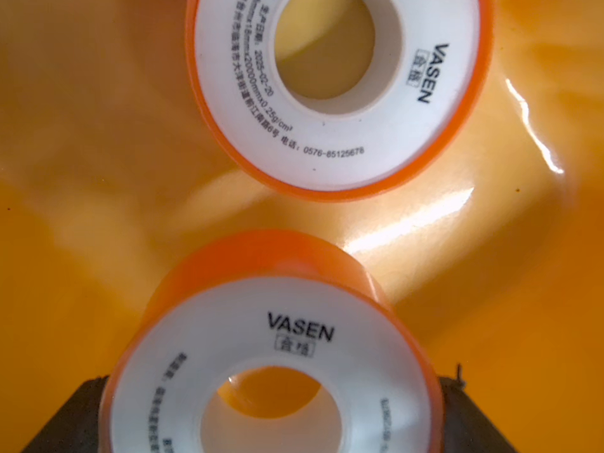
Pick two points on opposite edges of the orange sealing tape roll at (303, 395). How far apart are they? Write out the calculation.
Actual size ≈ 6.4 cm
Endpoints: (104, 395), (440, 395)
Apparent size = 440 − 104 = 336 px
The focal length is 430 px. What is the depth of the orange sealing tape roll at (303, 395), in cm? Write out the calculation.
Depth = focal length × actual size / apparent size = 430 × 6.4 / 336 = 8.2 cm
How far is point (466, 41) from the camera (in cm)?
9.6
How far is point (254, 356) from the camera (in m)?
0.08
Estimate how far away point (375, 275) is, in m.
0.14
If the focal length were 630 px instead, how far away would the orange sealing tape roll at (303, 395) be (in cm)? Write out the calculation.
Depth = focal length × actual size / apparent size = 630 × 6.4 / 336 = 12.0 cm
